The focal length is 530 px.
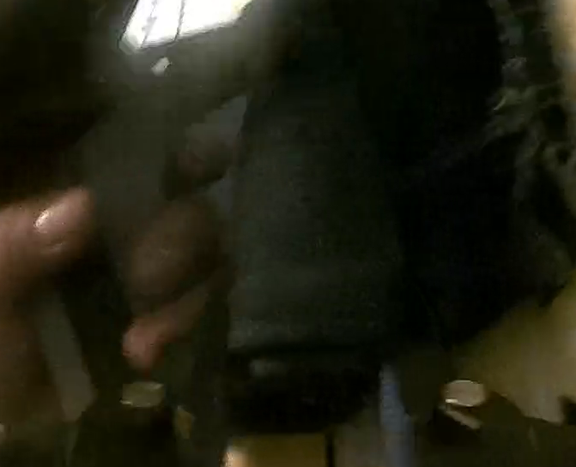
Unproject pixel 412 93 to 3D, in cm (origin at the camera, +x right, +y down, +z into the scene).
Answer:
(3.7, -4.1, 15.1)

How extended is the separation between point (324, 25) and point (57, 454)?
12.7cm

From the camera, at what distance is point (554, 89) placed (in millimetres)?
138

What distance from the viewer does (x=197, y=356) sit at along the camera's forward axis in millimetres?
105

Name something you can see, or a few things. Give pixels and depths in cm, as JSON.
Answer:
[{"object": "pants", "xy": [388, 104], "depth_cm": 14.8}]

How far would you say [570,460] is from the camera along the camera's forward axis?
2.83 inches

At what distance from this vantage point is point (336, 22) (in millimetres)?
143

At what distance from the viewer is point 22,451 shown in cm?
7.8

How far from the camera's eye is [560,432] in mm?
78

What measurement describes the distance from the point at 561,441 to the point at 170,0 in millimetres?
774

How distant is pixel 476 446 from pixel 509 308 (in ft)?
0.23

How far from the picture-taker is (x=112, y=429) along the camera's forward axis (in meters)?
0.08

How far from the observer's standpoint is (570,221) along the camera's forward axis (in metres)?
0.12

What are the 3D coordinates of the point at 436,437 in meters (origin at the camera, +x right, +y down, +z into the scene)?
(0.024, 0.035, 0.081)
